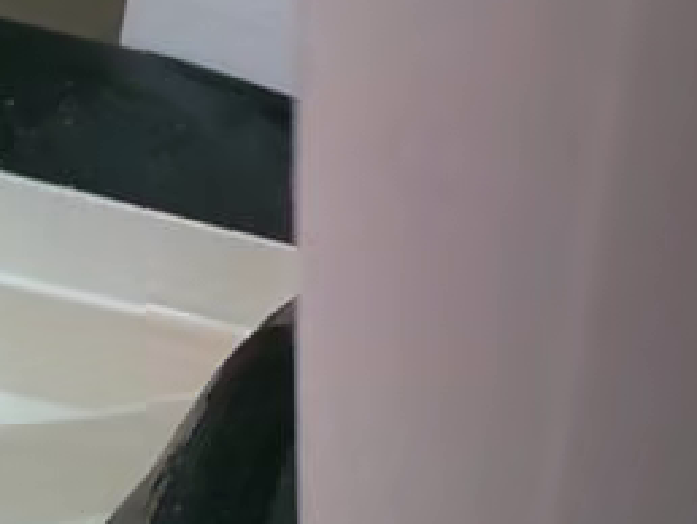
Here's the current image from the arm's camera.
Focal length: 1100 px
- the depth at the point at (493, 160) in meters? Number only.
= 0.055
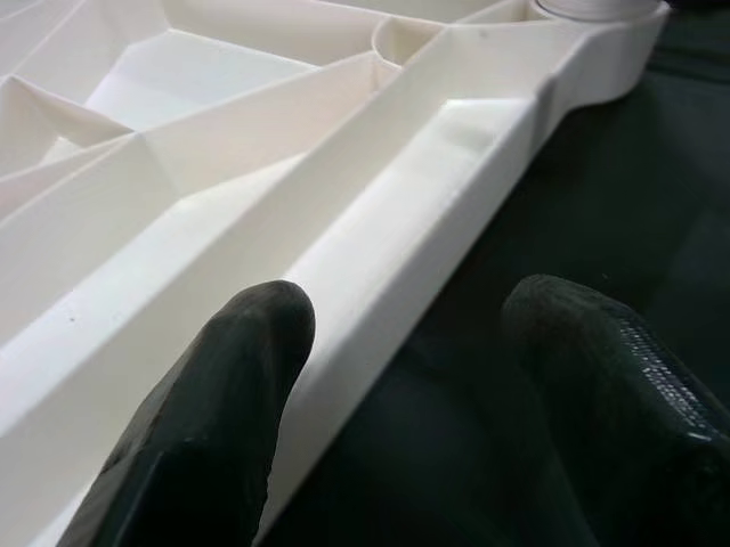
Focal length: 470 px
- the depth at the point at (518, 335) in meters? Number only.
= 0.090
